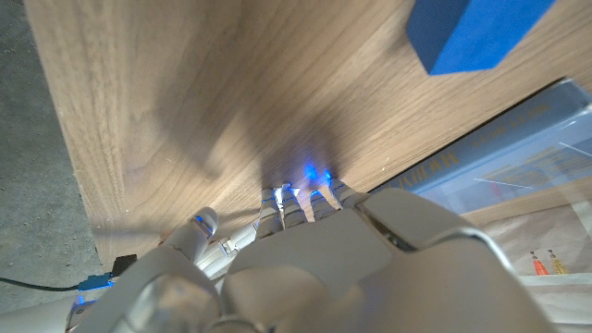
When you look at this picture and think about how far things are from the camera, which would you say is nearer, the surface at (126,238) or the surface at (298,194)?
surface at (298,194)
depth of the surface at (436,159)
Use millimetres.
150
Between the surface at (232,132) and the surface at (298,194), how far is it? Use millimetres.
88
Let me know the depth of the surface at (388,66). Use millimetres.
87
